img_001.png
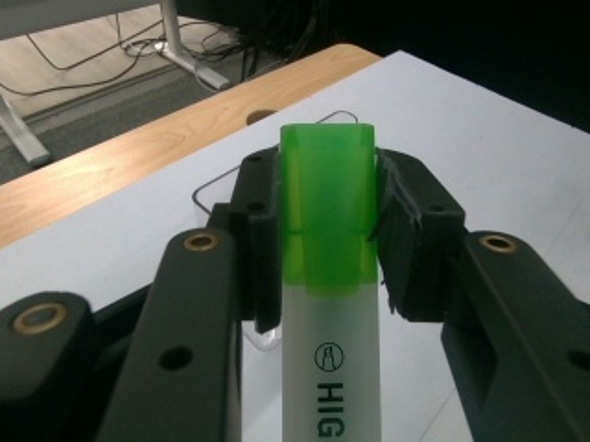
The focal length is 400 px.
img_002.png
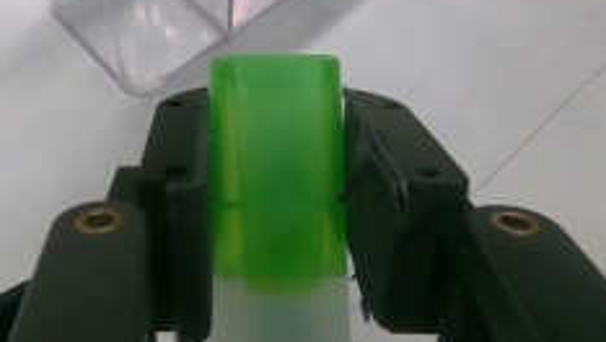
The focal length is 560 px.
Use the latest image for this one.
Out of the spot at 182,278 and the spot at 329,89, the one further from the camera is the spot at 329,89.
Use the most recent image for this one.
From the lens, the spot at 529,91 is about 0.217 m away.
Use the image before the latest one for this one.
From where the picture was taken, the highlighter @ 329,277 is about 0.100 m away.
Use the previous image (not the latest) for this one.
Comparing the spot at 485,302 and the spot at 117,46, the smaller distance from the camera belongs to the spot at 485,302.
